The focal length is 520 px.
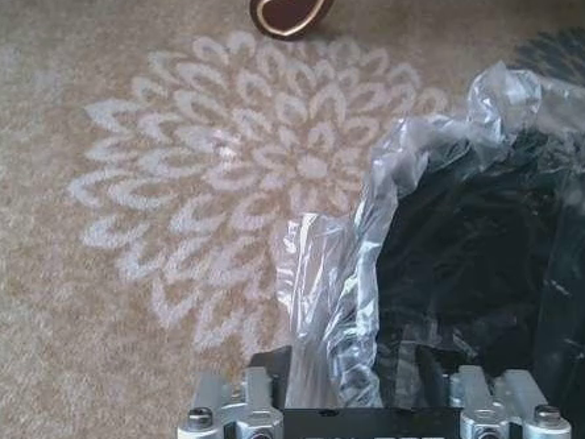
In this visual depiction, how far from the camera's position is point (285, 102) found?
59.2cm

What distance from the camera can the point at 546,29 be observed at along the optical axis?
0.770 m

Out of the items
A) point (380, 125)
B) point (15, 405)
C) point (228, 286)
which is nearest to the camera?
point (15, 405)

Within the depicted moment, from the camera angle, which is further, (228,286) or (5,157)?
(5,157)

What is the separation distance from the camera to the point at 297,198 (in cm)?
52.2

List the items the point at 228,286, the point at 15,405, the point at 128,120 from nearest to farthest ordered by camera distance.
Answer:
1. the point at 15,405
2. the point at 228,286
3. the point at 128,120

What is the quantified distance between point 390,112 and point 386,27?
15.8 centimetres

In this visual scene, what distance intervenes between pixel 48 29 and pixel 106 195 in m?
0.232

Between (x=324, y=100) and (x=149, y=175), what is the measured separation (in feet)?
0.720

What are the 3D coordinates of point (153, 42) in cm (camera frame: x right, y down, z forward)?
(-15.6, -19.9, 60.9)

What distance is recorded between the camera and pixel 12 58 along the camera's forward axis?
56.2cm

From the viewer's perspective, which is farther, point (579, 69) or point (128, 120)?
point (579, 69)

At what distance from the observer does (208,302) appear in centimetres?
44.7

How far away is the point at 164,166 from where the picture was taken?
51.7 cm

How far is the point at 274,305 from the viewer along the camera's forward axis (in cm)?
45.5

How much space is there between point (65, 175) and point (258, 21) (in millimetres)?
299

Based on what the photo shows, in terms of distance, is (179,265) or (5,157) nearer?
(179,265)

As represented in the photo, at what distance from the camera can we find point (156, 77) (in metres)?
0.580

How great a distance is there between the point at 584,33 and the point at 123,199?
72.4 cm

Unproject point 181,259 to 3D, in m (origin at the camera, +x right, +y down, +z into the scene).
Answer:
(-0.098, 0.035, 0.466)

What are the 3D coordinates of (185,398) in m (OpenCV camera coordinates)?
(-0.083, 0.139, 0.404)

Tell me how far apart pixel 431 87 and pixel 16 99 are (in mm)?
462

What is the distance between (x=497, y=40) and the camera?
73.1 cm
